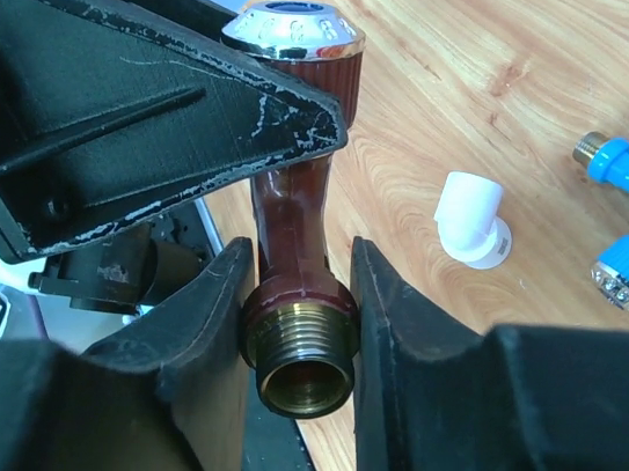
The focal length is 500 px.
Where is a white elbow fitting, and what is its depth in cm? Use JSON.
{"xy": [475, 234], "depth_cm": 29.1}
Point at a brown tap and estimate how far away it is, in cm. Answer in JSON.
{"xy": [298, 36], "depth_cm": 11.9}
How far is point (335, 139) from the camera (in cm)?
12.0
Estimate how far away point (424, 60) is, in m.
0.404
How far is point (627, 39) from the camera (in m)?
0.312
